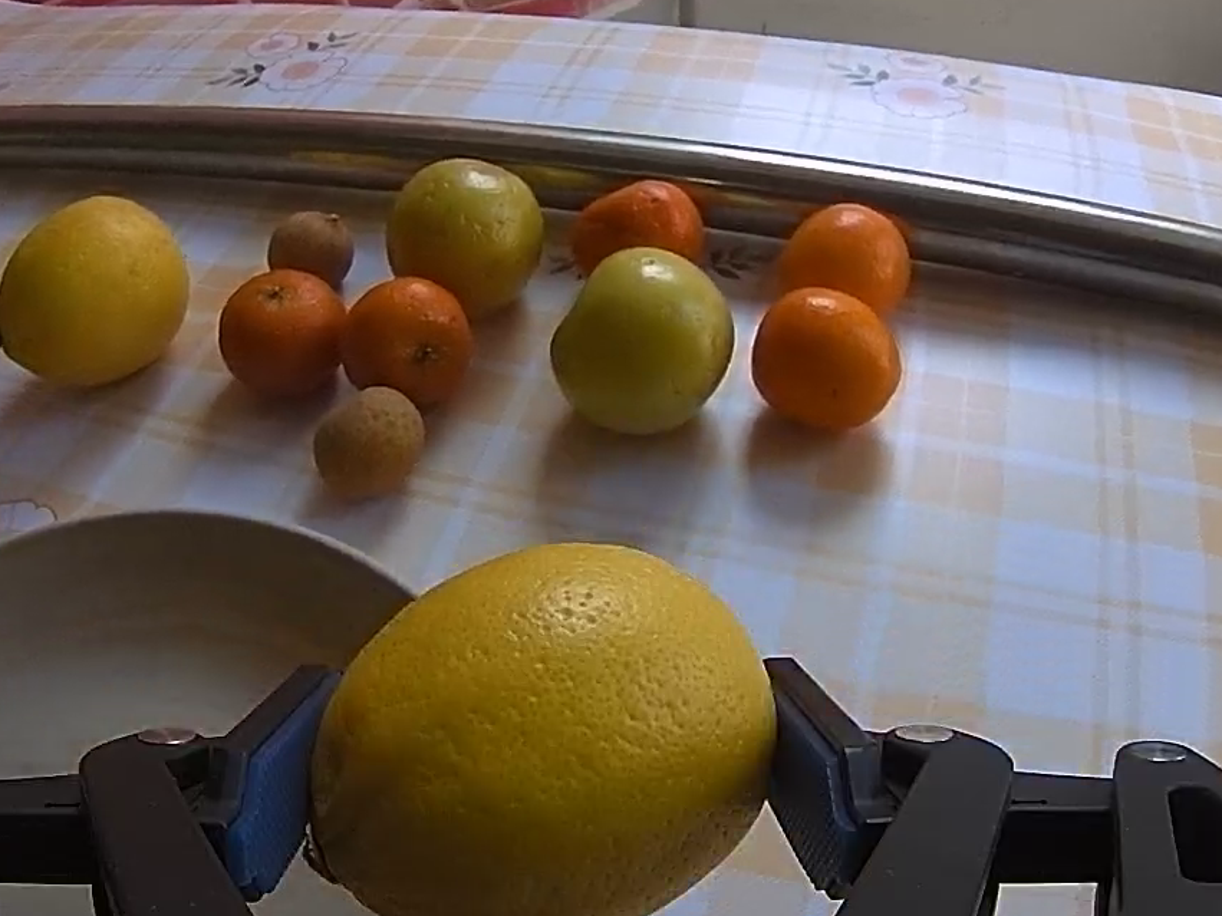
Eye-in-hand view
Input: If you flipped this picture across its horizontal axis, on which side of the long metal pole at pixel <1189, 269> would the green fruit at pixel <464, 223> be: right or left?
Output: Left.
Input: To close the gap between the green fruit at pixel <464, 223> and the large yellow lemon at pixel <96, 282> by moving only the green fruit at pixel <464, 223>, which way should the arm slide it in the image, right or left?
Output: Left.
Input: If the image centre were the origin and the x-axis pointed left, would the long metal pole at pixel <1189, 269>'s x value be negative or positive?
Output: Negative.
